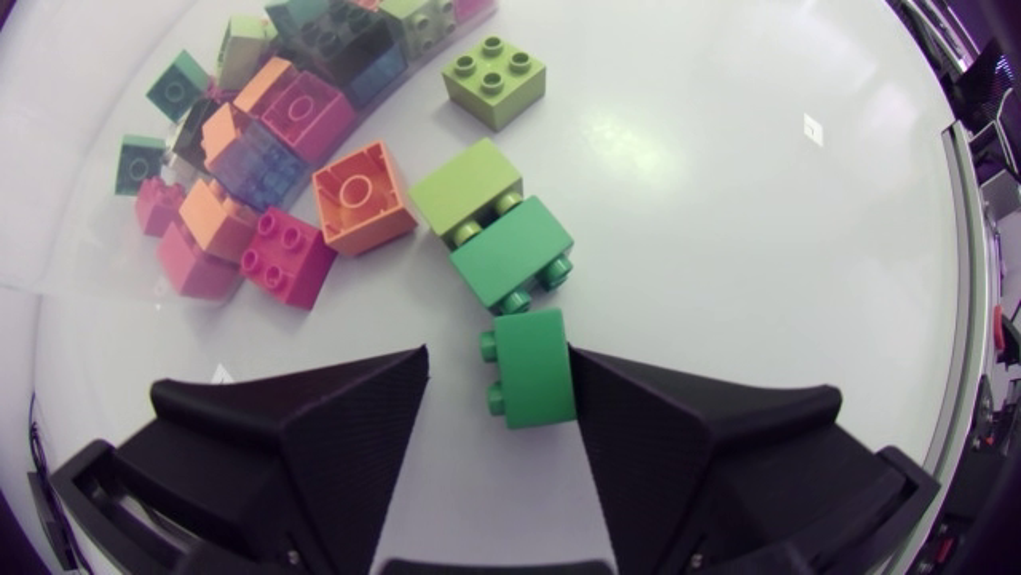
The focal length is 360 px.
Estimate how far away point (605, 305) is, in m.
0.126
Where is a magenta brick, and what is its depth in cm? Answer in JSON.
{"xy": [289, 256], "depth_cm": 12.4}
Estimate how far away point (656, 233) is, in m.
0.131
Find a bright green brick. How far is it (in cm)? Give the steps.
Location: (530, 396)
Opposite edges: (500, 373), (568, 364)
Size in the image = √((568 − 500)² + (373 − 364)²) = 69 px
Physical size ≈ 1.9 cm
Distance from the camera = focal length × physical size ÷ size in the image = 360 × 1.9 ÷ 69 = 9.9 cm
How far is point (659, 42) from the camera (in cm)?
15.5
